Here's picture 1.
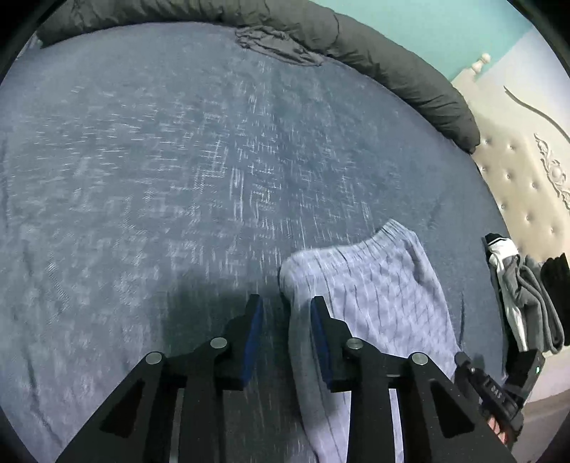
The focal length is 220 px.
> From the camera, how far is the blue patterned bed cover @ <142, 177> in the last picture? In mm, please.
The blue patterned bed cover @ <142, 177> in the last picture has a depth from the camera of 136 millimeters.
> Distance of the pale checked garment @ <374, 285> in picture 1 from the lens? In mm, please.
The depth at the pale checked garment @ <374, 285> in picture 1 is 169 millimeters.
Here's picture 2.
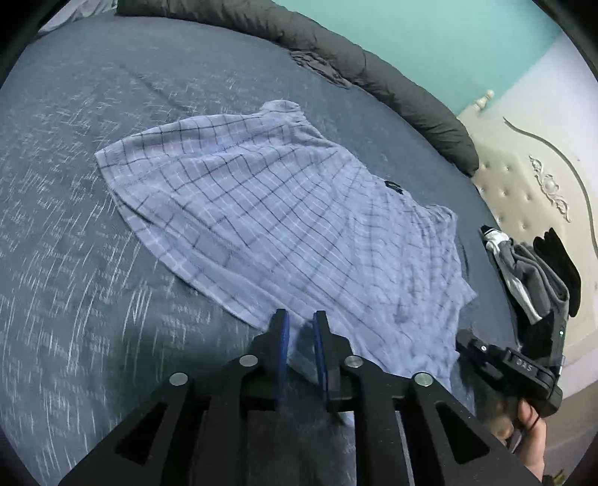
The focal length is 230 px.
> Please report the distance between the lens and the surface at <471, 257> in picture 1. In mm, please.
In camera coordinates, the surface at <471, 257> in picture 1 has a depth of 343 millimeters.
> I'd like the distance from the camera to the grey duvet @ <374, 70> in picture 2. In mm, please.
Relative to the camera, the grey duvet @ <374, 70> in picture 2 sits at a depth of 605 millimeters.
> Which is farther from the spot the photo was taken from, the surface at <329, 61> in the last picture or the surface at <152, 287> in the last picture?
Between the surface at <152, 287> in the last picture and the surface at <329, 61> in the last picture, the one that lies farther from the camera is the surface at <329, 61> in the last picture.
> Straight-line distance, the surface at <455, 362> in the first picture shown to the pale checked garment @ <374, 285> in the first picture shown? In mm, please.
The 3D distance between the surface at <455, 362> in the first picture shown and the pale checked garment @ <374, 285> in the first picture shown comes to 198 millimeters.
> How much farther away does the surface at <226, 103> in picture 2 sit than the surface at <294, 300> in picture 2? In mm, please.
The front-to-back separation from the surface at <294, 300> in picture 2 back to the surface at <226, 103> in picture 2 is 57 millimeters.
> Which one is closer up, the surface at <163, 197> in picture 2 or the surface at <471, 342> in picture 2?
Between the surface at <163, 197> in picture 2 and the surface at <471, 342> in picture 2, the lens is nearest to the surface at <163, 197> in picture 2.
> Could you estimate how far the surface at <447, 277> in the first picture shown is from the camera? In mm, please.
The surface at <447, 277> in the first picture shown has a depth from the camera of 265 millimeters.
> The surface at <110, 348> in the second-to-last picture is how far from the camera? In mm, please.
From the lens, the surface at <110, 348> in the second-to-last picture is about 90 millimeters away.
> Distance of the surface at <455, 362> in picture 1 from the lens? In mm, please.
The z-distance from the camera to the surface at <455, 362> in picture 1 is 201 millimeters.
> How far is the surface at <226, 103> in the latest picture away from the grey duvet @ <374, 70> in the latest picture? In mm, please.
A string stretched from the surface at <226, 103> in the latest picture to the grey duvet @ <374, 70> in the latest picture would measure 734 millimeters.
